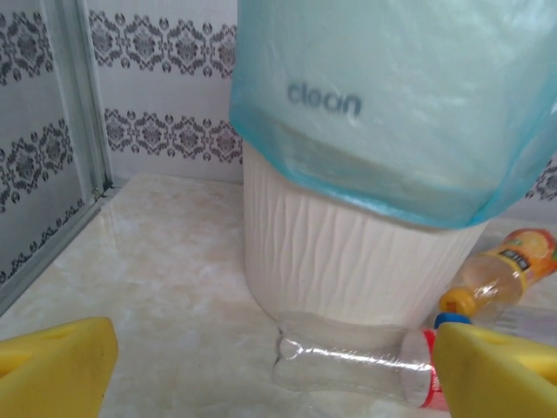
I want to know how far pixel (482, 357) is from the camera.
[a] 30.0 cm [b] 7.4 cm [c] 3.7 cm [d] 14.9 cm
[b] 7.4 cm
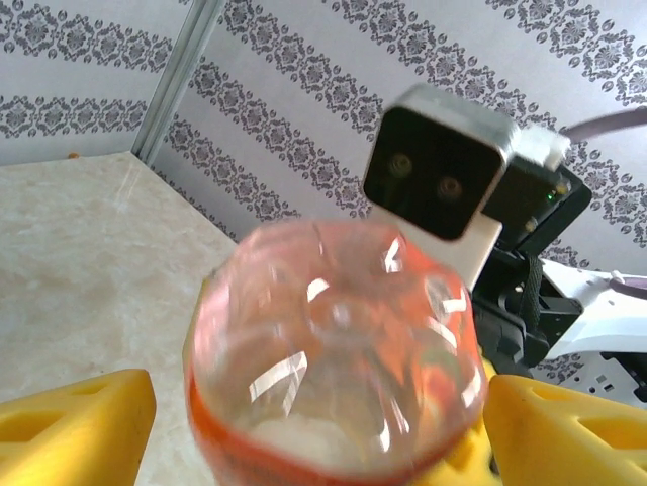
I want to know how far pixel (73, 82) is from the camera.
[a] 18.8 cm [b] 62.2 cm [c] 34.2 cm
[b] 62.2 cm
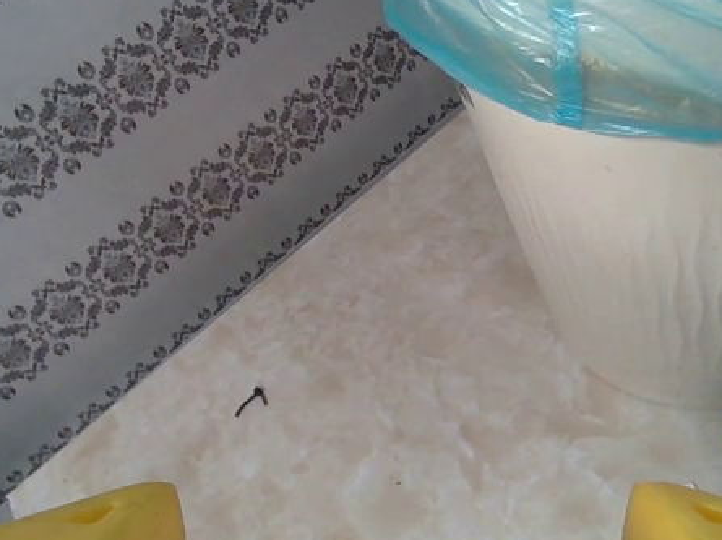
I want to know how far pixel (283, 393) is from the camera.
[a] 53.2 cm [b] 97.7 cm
[a] 53.2 cm
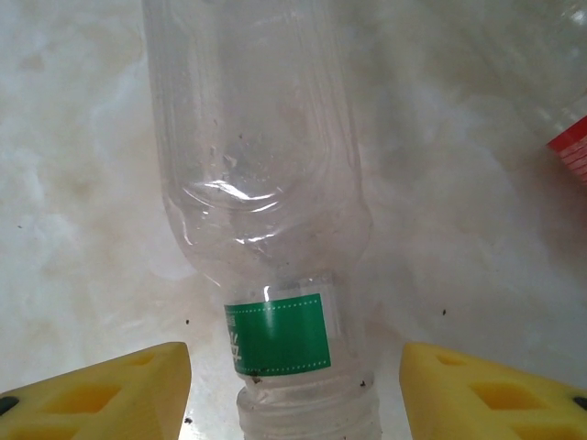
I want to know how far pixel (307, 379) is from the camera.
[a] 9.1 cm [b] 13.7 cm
[a] 9.1 cm
